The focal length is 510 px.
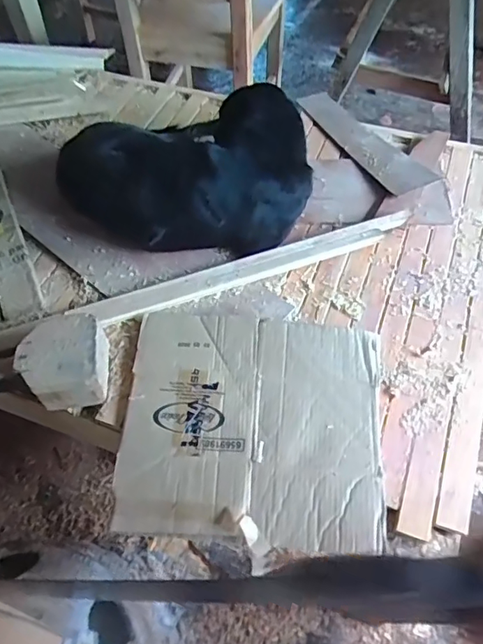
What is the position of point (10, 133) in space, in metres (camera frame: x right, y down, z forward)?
(-0.536, -0.437, 1.186)

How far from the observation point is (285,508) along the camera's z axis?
0.696m

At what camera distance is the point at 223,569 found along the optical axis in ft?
3.452

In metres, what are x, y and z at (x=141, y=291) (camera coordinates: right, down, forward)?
(-0.178, -0.054, 0.909)

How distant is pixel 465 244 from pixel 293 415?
19.52 inches

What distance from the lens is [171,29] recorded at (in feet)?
4.894

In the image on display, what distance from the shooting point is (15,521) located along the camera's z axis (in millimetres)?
1115

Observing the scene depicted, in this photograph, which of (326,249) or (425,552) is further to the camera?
(326,249)

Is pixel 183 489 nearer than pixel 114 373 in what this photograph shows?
Yes

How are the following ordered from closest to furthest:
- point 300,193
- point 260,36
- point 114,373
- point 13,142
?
point 114,373
point 300,193
point 13,142
point 260,36

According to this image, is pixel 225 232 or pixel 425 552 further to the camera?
pixel 225 232

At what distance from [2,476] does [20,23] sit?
168.0 centimetres

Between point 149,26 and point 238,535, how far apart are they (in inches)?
57.02

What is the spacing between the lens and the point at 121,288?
36.44 inches

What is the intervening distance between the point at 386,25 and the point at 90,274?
2.077 meters

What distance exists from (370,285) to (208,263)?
11.89 inches

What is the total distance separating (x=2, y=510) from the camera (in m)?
1.133

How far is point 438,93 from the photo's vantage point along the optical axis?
1.596m

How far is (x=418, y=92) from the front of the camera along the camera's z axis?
164.3 centimetres

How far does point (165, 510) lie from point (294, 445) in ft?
0.660

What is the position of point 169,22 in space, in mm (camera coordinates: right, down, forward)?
(-208, -865, 1474)

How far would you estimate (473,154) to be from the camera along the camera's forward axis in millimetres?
1116

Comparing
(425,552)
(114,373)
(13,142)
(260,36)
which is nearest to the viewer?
(425,552)
